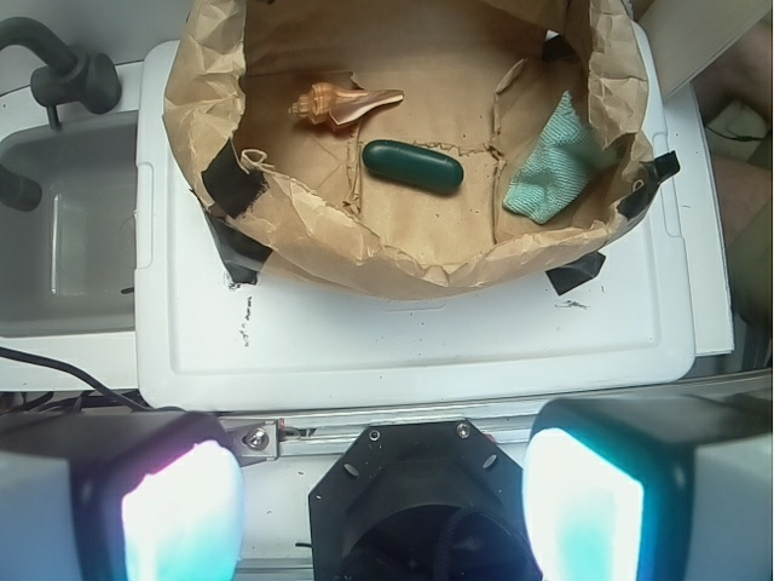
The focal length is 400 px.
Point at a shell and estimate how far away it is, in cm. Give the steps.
Location: (342, 107)
Opposite edges: (344, 125), (347, 89)
Size in the image = √((347 - 344)² + (125 - 89)²) = 36 px
Actual size ≈ 2.7 cm
Distance from the camera = focal length × actual size / size in the image = 400 × 2.7 / 36 = 30.0 cm
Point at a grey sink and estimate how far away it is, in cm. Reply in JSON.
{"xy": [59, 242], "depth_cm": 35.6}
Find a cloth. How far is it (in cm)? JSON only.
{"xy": [554, 171], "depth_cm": 25.5}
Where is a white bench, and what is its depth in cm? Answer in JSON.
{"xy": [423, 338], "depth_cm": 28.8}
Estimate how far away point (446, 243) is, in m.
0.293
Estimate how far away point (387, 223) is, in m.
0.294
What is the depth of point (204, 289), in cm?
29.7
